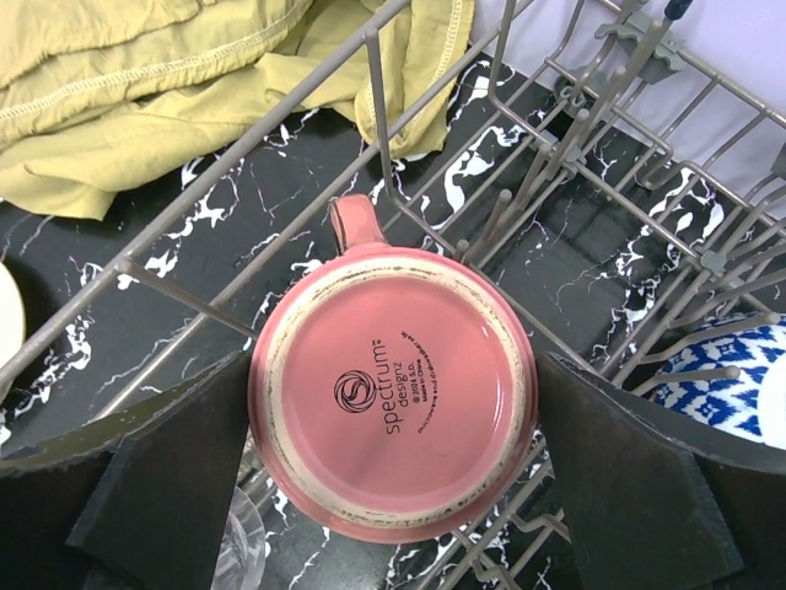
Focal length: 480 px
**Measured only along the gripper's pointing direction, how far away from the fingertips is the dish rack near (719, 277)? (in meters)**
0.093 meters more.

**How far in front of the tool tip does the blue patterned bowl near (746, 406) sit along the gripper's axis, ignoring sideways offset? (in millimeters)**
Roughly 14 millimeters ahead of the tips.

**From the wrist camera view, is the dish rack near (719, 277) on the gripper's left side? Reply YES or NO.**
NO

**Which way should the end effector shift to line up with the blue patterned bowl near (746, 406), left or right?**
I'm going with right.

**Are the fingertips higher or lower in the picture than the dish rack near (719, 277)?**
In the picture, the fingertips appear lower than the dish rack near (719, 277).

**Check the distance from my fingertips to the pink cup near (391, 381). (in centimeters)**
About 1.2 centimeters from the pink cup near (391, 381).

